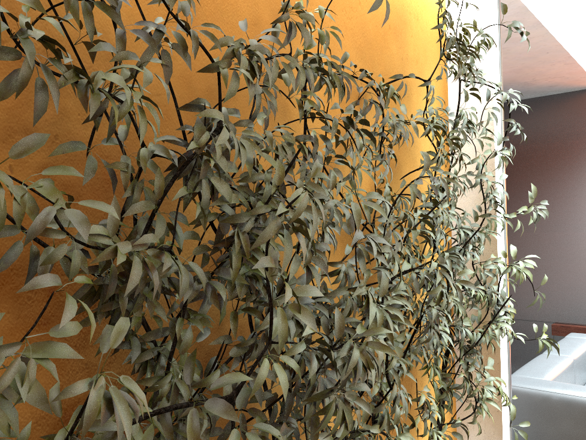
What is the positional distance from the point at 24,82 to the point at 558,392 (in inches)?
125

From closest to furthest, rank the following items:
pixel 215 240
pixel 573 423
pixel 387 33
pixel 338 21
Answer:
pixel 215 240
pixel 338 21
pixel 387 33
pixel 573 423

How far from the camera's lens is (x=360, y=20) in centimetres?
228

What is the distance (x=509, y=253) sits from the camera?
5.85 metres

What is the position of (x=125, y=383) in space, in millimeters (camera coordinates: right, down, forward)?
(-252, 246, 805)

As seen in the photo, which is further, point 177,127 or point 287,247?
point 177,127

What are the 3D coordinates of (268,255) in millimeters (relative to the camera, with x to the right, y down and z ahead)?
(-50, 72, 1069)

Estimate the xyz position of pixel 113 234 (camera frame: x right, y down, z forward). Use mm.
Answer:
(-325, 27, 965)

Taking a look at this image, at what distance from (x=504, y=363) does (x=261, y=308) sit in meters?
1.98

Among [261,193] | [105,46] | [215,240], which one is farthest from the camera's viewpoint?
[261,193]

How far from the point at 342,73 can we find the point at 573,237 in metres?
4.71

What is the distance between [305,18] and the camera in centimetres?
135

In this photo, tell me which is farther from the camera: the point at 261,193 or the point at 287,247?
the point at 261,193

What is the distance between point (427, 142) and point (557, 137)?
3504mm

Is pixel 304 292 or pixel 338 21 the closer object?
pixel 304 292

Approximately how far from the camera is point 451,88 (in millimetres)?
2967

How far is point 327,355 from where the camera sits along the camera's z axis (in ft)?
3.81

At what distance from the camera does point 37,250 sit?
104 centimetres

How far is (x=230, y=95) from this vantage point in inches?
46.5

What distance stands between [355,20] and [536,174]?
13.7ft

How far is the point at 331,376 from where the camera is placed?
4.71 feet

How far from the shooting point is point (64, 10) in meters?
1.25

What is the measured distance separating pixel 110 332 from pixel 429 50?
2.45 metres
